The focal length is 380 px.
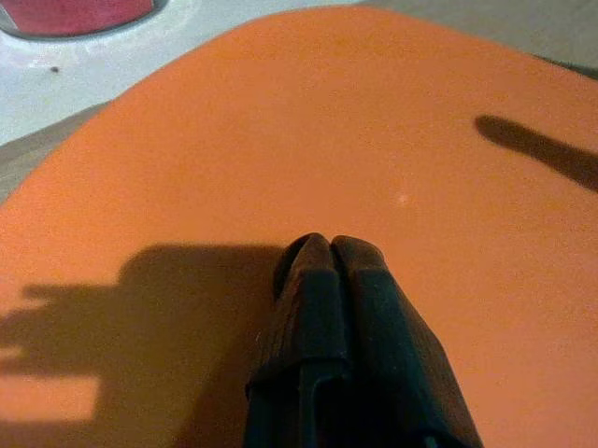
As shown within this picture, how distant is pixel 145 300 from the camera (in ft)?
0.32

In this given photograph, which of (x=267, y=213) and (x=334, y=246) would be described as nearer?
(x=334, y=246)

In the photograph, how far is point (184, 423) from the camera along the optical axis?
82 millimetres

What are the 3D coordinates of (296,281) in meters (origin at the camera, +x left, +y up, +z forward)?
(0.001, -0.011, 0.071)

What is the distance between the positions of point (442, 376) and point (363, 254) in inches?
1.15

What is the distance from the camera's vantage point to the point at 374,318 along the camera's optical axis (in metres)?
0.06

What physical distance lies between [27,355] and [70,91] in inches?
6.59

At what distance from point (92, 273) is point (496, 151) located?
0.446 ft

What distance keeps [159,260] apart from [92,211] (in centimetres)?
2.6

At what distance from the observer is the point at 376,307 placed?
0.212ft

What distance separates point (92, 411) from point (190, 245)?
0.04 m

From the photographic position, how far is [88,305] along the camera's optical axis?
3.74 inches

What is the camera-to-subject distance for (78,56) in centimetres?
22.0

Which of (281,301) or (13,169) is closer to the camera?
(281,301)

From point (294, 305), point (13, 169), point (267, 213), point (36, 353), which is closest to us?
point (294, 305)

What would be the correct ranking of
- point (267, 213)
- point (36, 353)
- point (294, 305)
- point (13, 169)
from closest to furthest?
point (294, 305) → point (36, 353) → point (267, 213) → point (13, 169)

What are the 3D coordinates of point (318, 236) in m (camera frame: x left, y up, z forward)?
(-0.004, -0.003, 0.096)

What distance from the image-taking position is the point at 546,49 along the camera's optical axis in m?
0.20

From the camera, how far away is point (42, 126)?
0.586 ft

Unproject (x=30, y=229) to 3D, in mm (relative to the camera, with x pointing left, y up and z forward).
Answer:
(76, -1, 104)

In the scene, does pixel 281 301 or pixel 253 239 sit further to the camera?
pixel 253 239

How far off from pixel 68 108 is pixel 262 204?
14.1 cm

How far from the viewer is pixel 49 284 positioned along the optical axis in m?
0.10
